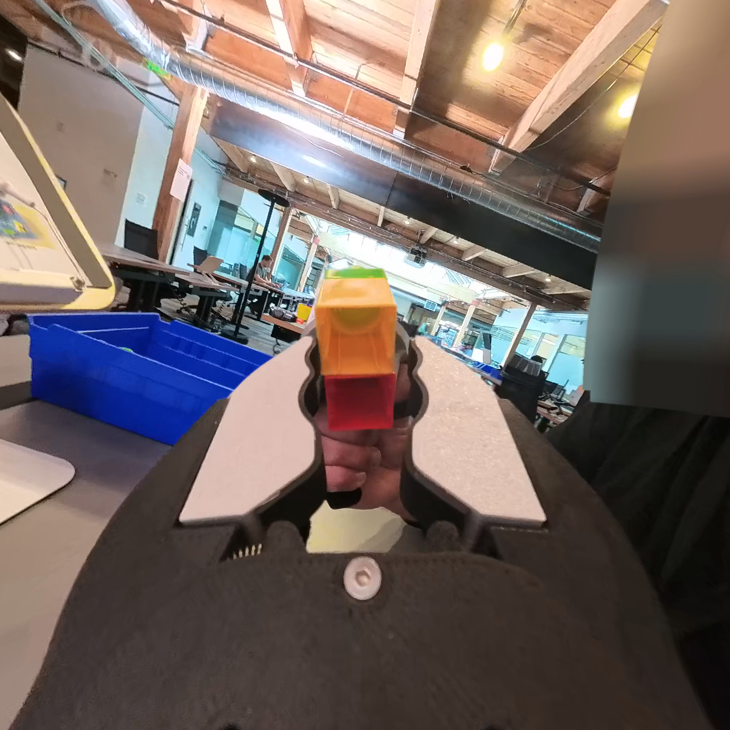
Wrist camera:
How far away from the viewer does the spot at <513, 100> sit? 120.8 inches
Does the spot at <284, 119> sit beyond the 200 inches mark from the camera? No
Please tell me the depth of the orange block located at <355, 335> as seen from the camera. 4.8 inches
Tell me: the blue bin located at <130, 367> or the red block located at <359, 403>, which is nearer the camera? The red block
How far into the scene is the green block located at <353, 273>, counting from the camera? 5.5 inches
